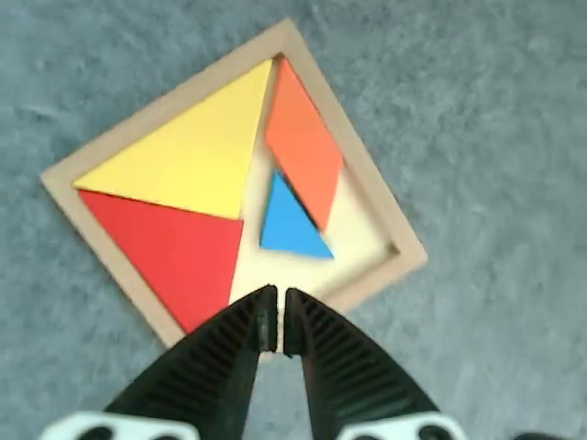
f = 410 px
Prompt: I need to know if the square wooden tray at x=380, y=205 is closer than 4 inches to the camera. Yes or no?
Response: No.

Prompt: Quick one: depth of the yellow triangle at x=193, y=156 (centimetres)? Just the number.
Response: 17.2

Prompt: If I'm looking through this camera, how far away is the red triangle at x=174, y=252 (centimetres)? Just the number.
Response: 17.8

